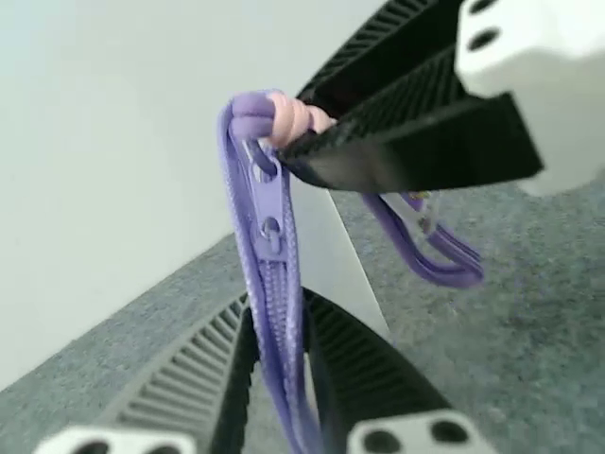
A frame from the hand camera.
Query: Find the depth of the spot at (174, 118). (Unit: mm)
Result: 490 millimetres
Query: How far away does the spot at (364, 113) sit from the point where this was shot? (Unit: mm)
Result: 105 millimetres
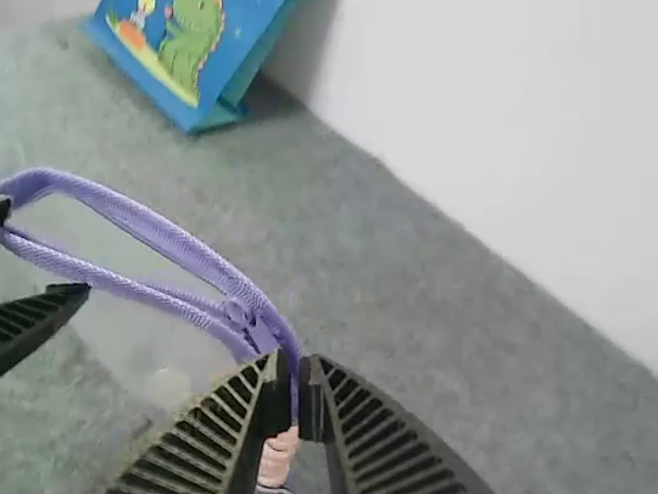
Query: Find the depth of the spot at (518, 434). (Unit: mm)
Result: 411 millimetres
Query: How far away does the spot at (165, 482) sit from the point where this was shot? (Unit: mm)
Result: 85 millimetres
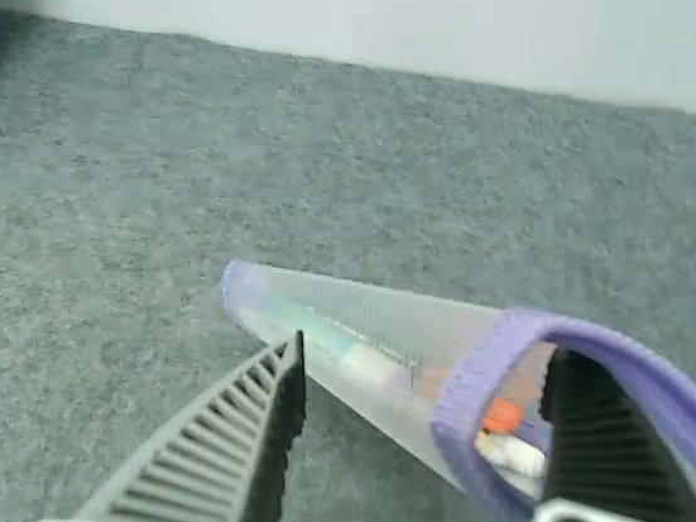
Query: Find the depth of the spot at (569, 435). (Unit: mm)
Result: 99 millimetres
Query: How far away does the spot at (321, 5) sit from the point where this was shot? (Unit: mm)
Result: 431 millimetres
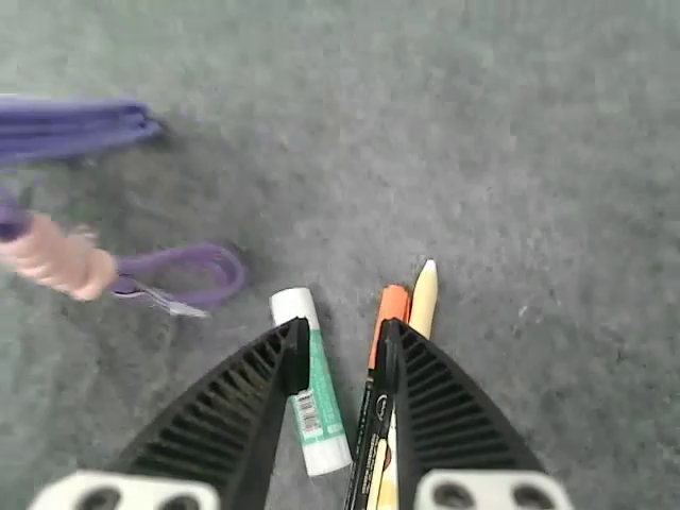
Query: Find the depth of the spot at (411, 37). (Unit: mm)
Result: 293 millimetres
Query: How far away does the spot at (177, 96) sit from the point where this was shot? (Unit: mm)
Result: 288 millimetres
